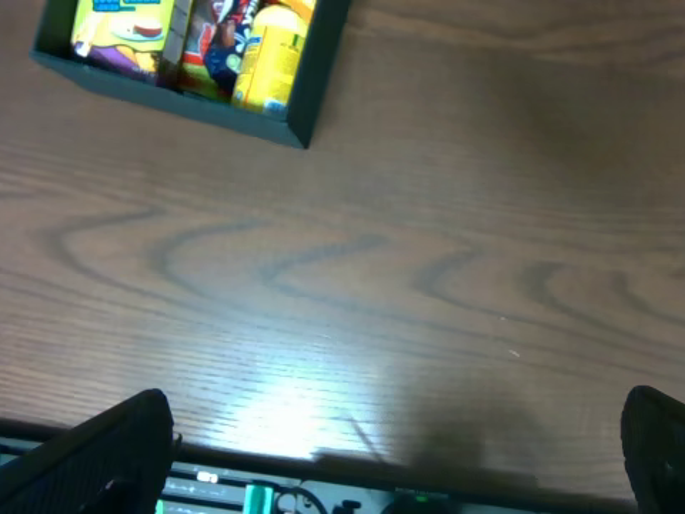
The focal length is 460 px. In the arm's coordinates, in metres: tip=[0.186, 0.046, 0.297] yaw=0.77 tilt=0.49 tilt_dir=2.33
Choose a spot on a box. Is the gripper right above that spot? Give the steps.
Box: pixel (287, 130)
Where the gripper would land: (390, 316)
Error right in the image ≈ -0.079 m
Error up in the image ≈ 0.145 m
Image right, in the arm's axes = (cos(yaw), sin(yaw)) = (cos(0.77), sin(0.77)) = (0.718, 0.696)
Image up, in the arm's axes = (-sin(yaw), cos(yaw)) = (-0.696, 0.718)
Move = error right × image right + error up × image up = -0.079 × (0.718, 0.696) + 0.145 × (-0.696, 0.718) = (-0.158, 0.049) m
New position = tip + move = (0.186, 0.046) + (-0.158, 0.049) = (0.028, 0.095) m
Length of the move = √((-0.158)² + 0.049²) = 0.165 m
Lined up (within 0.02 m)? 0.165 ≥ 0.02, so no
